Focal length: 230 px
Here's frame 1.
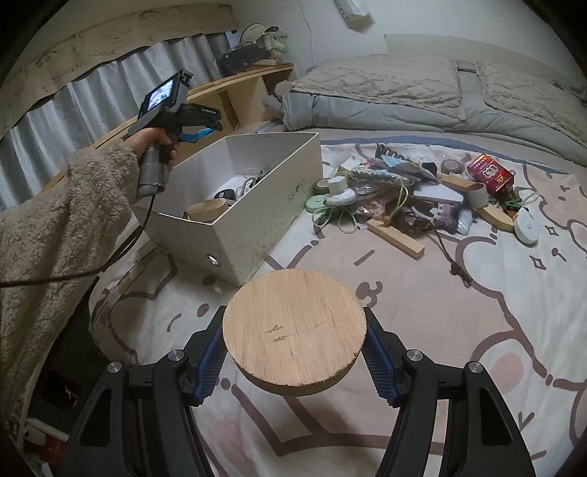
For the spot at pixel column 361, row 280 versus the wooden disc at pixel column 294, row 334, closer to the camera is the wooden disc at pixel column 294, row 334.
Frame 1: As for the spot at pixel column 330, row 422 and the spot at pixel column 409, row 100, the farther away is the spot at pixel column 409, row 100.
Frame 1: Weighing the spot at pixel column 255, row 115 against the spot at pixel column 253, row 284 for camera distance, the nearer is the spot at pixel column 253, row 284.
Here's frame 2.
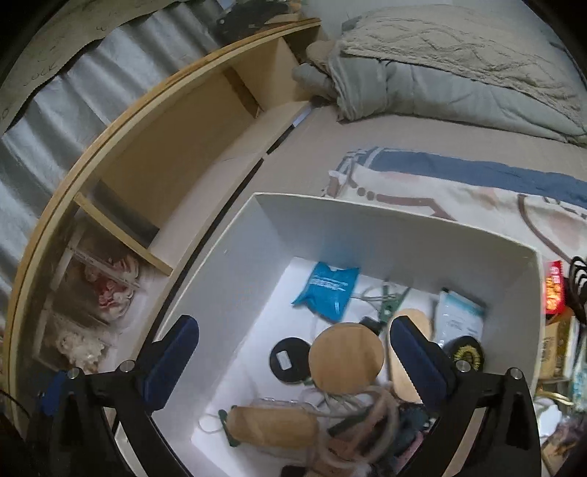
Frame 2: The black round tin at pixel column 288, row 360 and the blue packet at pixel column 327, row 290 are 8.5 cm apart.
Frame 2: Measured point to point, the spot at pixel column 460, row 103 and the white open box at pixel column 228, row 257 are 54.5 cm apart.
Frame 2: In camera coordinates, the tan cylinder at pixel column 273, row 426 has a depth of 15.7 cm.
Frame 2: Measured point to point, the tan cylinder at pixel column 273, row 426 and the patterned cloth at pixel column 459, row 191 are 34.8 cm apart.
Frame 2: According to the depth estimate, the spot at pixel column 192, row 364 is 19.5 cm from the camera.
